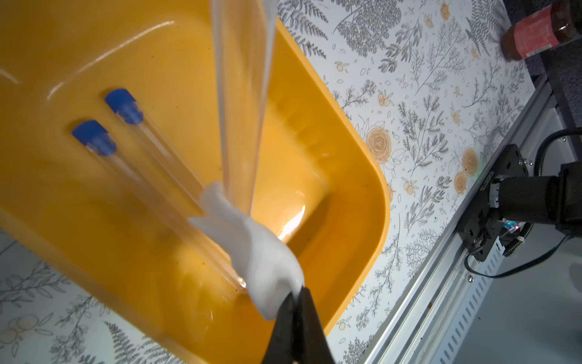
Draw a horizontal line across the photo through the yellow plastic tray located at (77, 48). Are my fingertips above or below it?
below
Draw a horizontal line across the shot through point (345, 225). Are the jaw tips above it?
no
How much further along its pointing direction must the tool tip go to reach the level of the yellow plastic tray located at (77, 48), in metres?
0.088 m
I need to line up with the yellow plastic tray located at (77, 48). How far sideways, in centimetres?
left: 13.7 cm
